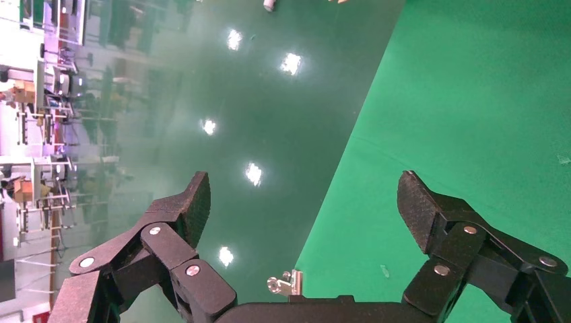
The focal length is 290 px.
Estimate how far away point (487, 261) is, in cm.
9.7
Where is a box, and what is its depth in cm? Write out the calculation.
Position in the image: (22, 185)
Edges: (22, 202), (23, 180)
Span in the image = √((23 − 22)² + (202 − 180)²) = 22 px
Actual span ≈ 25.9 cm
Depth = focal length × actual span / span in the image = 290 × 25.9 / 22 = 341.4 cm
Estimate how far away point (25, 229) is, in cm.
345.1
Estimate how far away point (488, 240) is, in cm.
10.4
